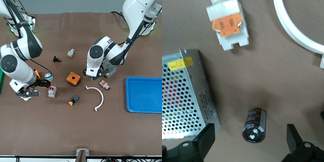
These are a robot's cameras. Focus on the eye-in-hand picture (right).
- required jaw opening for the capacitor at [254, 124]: 1 inch
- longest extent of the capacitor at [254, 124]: 2 inches
